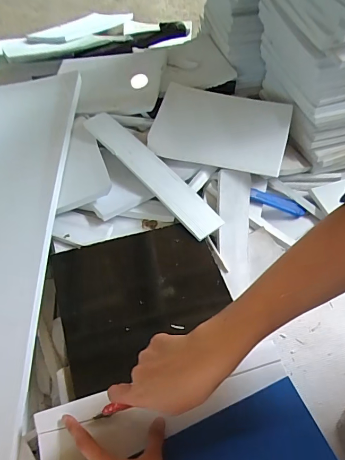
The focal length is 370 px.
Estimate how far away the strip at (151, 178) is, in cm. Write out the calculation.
Edges: (94, 116), (213, 232)
Real span ≈ 26.6 cm
Span in pixels = √((213 − 94)² + (232 − 116)²) = 166 px
Depth = focal length × real span ÷ span in pixels = 370 × 26.6 ÷ 166 = 59.3 cm
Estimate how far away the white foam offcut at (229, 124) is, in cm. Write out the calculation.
Edges: (153, 121), (286, 145)
Real span ≈ 22.9 cm
Span in pixels = √((286 − 153)² + (145 − 121)²) = 135 px
Depth = focal length × real span ÷ span in pixels = 370 × 22.9 ÷ 135 = 62.8 cm
